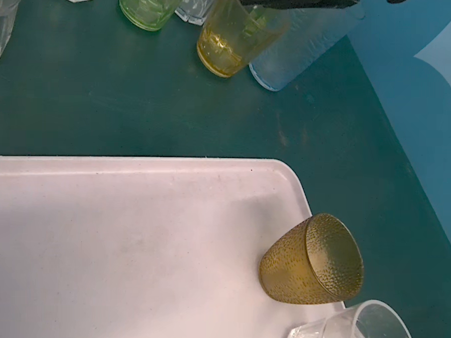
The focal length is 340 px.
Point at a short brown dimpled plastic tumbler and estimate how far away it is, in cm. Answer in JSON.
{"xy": [312, 269], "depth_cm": 27.6}
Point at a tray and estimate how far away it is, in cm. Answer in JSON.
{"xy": [82, 267], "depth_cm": 24.8}
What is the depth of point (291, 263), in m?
0.292
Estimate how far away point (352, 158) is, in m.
0.532
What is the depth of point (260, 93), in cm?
46.1
